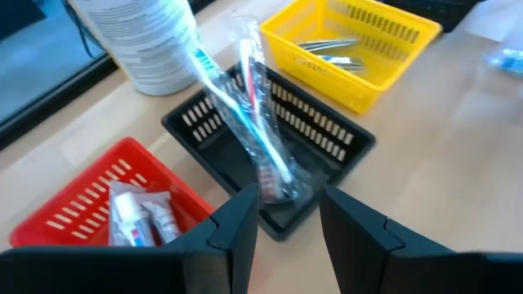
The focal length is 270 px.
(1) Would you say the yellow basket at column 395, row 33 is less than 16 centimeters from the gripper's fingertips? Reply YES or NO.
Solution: NO
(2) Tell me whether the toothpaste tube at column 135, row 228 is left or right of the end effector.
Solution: Left
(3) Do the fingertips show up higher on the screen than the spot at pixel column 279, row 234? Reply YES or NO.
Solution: YES
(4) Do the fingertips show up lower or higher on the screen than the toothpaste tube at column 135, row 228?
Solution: Higher
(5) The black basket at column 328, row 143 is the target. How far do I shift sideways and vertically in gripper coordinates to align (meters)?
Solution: Right: 0.050 meters / down: 0.024 meters
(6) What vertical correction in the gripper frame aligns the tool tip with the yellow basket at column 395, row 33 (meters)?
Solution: Up: 0.078 meters
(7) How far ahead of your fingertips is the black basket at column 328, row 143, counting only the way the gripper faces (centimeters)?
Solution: 14.0 centimeters
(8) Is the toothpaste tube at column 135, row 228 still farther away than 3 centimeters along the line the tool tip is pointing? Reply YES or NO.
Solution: YES
